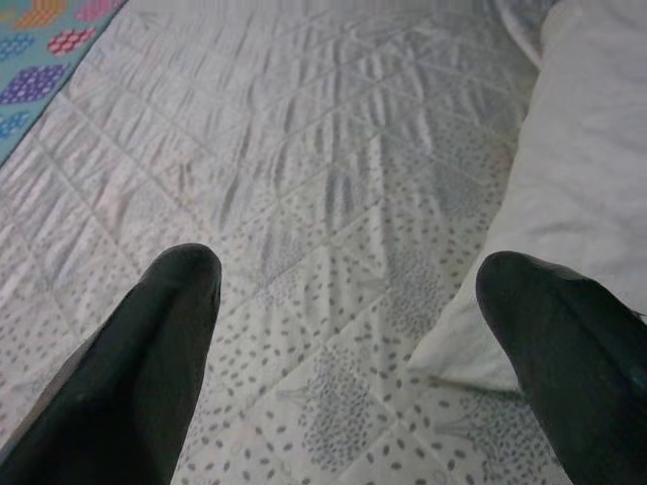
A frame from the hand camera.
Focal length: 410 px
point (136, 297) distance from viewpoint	74 mm.
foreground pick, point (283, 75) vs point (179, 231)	Point (179, 231).
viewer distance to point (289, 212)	526 mm.
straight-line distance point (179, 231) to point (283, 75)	362 mm.
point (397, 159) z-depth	558 mm.
